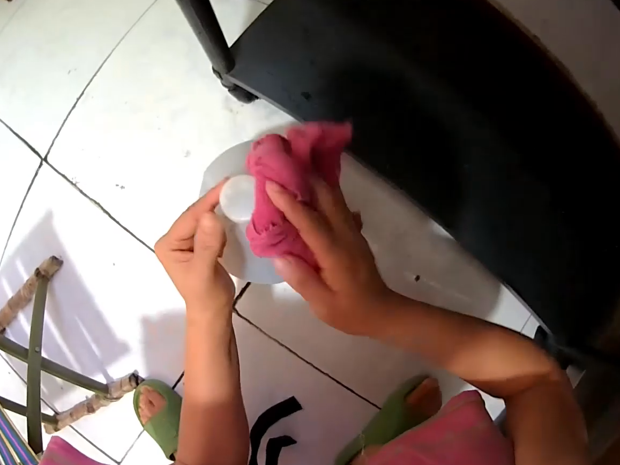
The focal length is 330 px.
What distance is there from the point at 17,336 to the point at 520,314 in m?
1.092

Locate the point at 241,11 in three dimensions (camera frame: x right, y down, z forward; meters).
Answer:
(-0.117, -0.435, 0.528)

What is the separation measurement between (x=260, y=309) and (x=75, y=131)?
50.5 cm

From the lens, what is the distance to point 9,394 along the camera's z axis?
501 millimetres

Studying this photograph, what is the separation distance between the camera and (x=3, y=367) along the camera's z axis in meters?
0.499

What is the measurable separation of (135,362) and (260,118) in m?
0.504

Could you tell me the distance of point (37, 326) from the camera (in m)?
0.404

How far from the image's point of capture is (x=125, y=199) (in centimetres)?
52.0

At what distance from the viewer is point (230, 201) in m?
0.250

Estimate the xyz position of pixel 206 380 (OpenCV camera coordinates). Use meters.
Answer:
(-0.098, 0.143, 0.286)

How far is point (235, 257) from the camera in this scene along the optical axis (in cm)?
33.7

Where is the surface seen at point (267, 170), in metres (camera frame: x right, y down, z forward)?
(-0.031, -0.047, 0.246)

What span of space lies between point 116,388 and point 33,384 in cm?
20.0

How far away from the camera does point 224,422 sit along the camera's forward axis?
289 mm

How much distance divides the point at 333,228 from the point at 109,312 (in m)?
0.492

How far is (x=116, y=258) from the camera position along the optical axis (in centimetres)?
52.5

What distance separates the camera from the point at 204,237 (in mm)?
245
